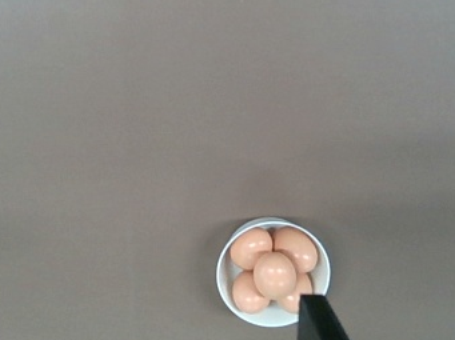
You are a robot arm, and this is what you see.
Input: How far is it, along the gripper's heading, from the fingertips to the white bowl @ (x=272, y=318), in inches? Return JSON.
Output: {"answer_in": 14.2}
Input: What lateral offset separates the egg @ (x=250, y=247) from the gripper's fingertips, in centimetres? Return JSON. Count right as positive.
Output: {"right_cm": 8.0}
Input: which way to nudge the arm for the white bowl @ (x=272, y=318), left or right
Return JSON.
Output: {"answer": "right"}
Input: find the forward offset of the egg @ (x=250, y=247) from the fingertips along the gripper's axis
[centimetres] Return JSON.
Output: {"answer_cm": 35.8}
